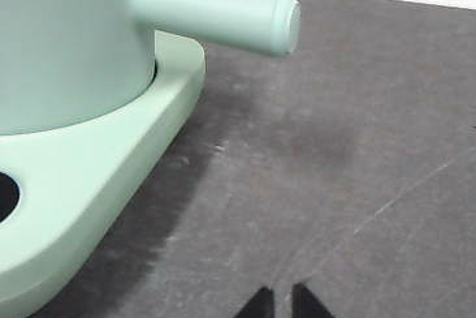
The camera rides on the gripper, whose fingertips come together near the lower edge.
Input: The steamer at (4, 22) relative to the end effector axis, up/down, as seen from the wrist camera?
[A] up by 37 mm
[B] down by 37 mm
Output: [A]
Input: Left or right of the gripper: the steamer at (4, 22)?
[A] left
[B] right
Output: [A]
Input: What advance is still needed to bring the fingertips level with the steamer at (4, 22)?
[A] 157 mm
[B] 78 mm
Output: [A]
